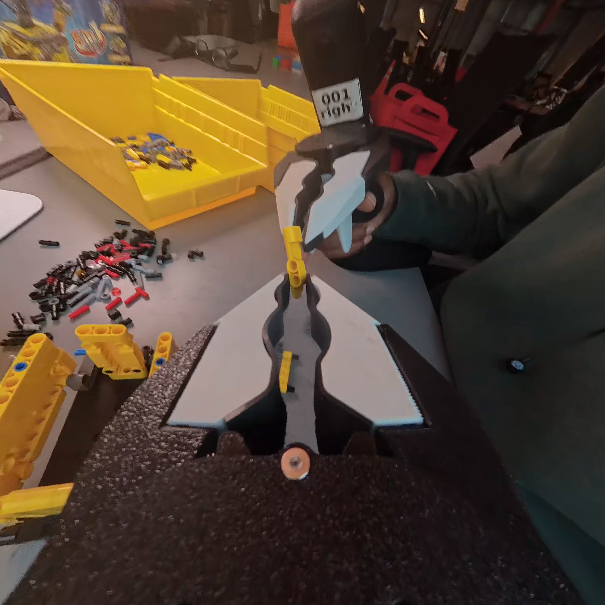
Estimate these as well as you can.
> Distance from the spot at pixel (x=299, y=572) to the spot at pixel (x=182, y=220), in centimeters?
38.2 centimetres
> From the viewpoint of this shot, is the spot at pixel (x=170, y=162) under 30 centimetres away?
nope
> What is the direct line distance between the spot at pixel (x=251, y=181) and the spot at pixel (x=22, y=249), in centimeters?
28.0 centimetres
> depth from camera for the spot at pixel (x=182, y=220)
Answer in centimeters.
34.8 centimetres
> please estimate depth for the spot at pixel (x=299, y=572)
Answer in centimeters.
3.9 centimetres
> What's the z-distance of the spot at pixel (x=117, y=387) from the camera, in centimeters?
17.4 centimetres
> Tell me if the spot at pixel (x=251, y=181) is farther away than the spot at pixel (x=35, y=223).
yep
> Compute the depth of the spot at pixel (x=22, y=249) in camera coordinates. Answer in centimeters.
26.4 centimetres
